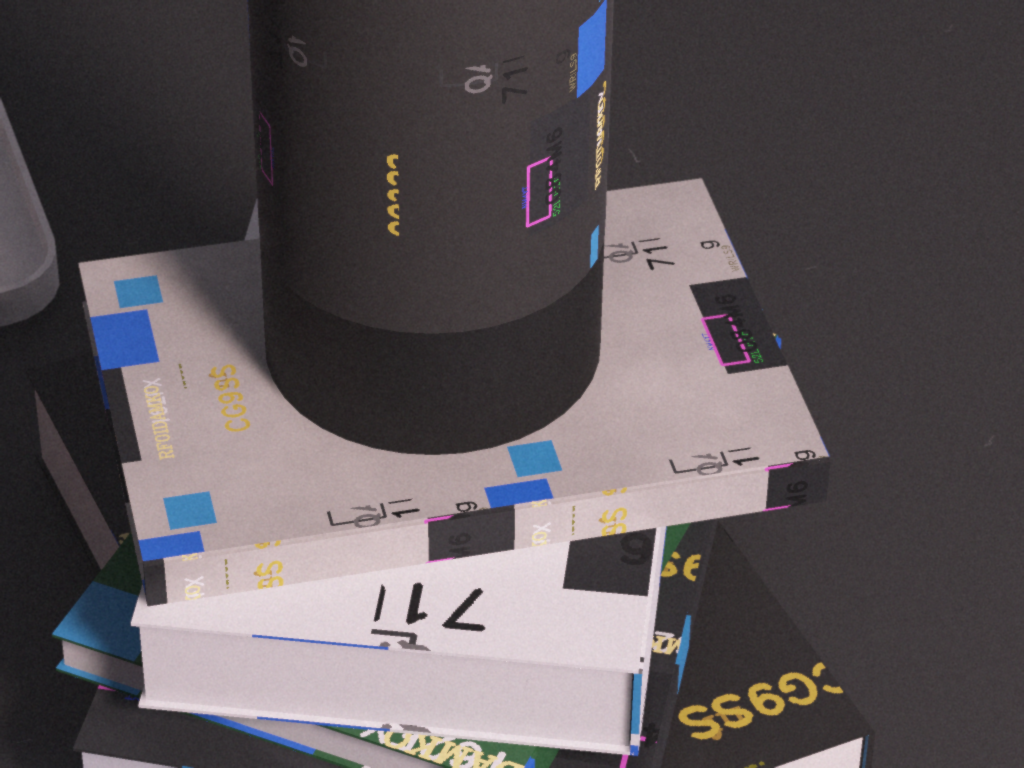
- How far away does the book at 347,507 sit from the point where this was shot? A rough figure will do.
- Roughly 32 in
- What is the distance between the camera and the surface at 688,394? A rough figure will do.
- Roughly 33 in
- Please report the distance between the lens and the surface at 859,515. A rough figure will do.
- Roughly 38 in
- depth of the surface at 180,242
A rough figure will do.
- Roughly 42 in
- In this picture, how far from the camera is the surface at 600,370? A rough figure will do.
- Roughly 33 in
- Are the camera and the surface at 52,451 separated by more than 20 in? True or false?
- True
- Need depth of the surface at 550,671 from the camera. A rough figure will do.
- Roughly 31 in
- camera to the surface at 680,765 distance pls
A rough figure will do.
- Roughly 33 in
